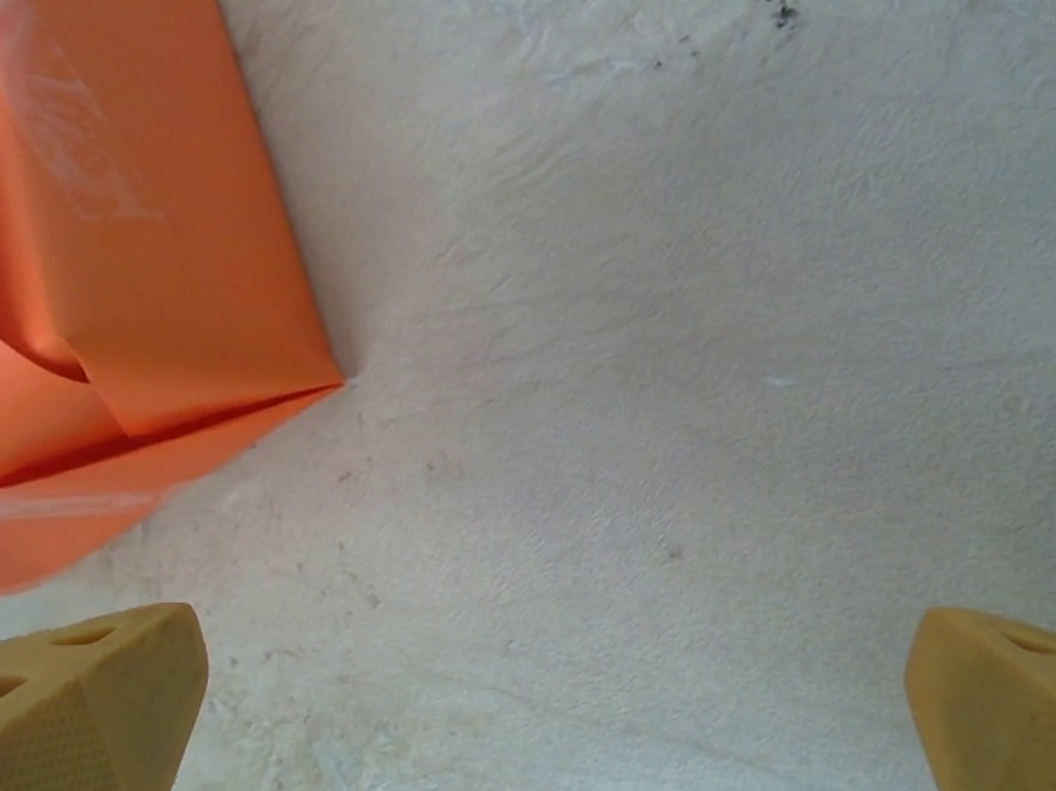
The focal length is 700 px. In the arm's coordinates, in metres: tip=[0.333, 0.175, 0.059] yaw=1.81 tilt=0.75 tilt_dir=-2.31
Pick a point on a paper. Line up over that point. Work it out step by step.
Paper: pixel (148, 231)
Going straight down, the gripper lands at: (668, 592)
Gap right in the image ≈ -0.093 m
Gap up in the image ≈ 0.072 m
Image right, in the arm's axes = (cos(yaw), sin(yaw)) = (cos(1.81), sin(1.81)) = (-0.237, 0.972)
Image up, in the arm's axes = (-sin(yaw), cos(yaw)) = (-0.972, -0.237)
Move = gap right × image right + gap up × image up = -0.093 × (-0.237, 0.972) + 0.072 × (-0.972, -0.237) = (-0.048, -0.107) m
Target = tip + move = (0.333, 0.175) + (-0.048, -0.107) = (0.285, 0.068) m
Length of the move = √((-0.048)² + (-0.107)²) = 0.117 m
Lined up before the move (within 0.02 m)? 0.117 ≥ 0.02, so no
